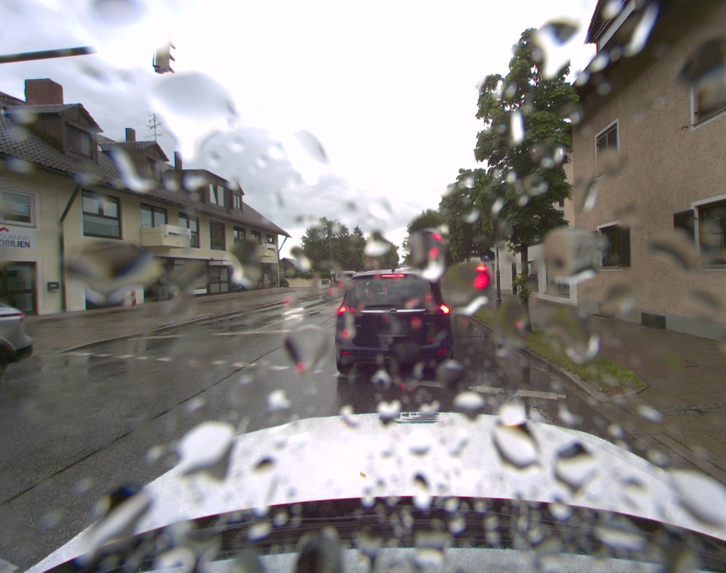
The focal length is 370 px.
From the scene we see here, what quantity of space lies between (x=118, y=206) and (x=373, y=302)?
2006cm

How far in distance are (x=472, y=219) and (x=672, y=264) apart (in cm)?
829

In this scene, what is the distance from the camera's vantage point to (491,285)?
94.9ft

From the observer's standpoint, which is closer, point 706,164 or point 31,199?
point 706,164

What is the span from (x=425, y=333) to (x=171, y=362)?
526cm

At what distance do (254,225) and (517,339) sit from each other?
97.0 ft

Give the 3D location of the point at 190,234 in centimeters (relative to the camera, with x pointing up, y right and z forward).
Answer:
(318, -1030, 2365)

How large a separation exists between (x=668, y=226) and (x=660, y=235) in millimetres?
396

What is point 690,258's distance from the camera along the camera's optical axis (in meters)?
6.95

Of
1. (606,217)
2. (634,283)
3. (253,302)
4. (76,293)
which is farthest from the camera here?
(253,302)

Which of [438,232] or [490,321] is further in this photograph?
[438,232]

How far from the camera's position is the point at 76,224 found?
17939mm

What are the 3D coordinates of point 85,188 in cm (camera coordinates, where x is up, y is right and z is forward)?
(450, -1262, 1841)

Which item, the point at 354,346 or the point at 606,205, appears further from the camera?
the point at 606,205

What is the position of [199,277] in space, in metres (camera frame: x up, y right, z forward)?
(0.68, -11.47, 27.75)

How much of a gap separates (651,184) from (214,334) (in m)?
12.6

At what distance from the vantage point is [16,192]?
51.0 feet

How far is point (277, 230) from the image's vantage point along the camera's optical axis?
38731 millimetres

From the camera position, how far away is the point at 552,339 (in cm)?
726

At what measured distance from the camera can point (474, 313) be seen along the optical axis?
1278cm

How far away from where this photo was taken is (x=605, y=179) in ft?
33.7

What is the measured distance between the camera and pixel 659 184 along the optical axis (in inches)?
309

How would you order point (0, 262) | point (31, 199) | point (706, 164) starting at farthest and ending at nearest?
point (31, 199)
point (0, 262)
point (706, 164)
